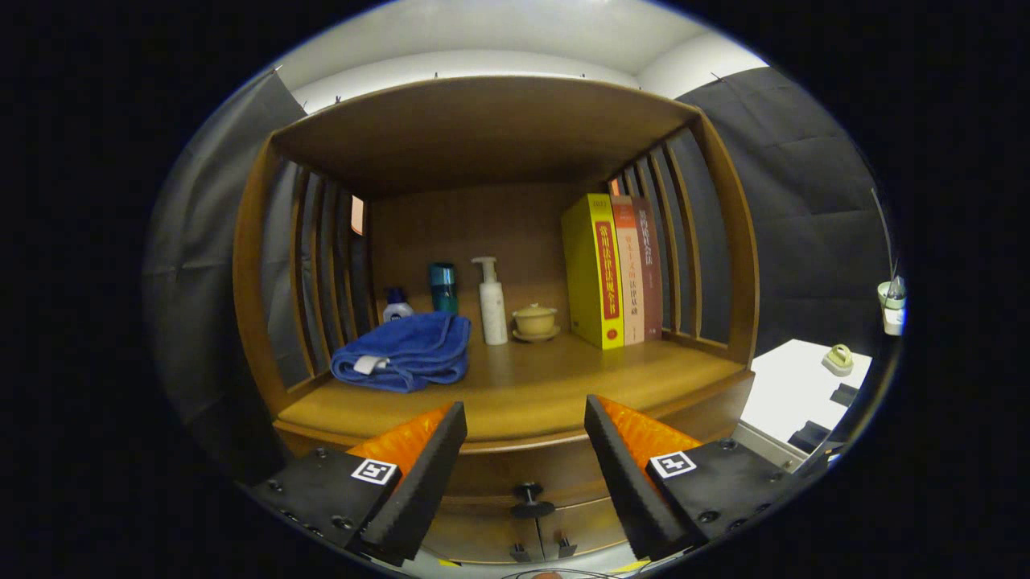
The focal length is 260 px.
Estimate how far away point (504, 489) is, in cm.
17.4
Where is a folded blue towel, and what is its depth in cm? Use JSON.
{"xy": [406, 354], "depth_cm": 29.7}
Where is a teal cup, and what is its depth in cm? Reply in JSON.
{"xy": [442, 287], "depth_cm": 48.1}
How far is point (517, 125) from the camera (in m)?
0.288
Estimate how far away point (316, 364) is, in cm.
27.5
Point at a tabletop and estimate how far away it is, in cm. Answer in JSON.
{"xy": [547, 394], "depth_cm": 26.2}
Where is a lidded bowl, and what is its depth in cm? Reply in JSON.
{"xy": [535, 322], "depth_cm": 46.7}
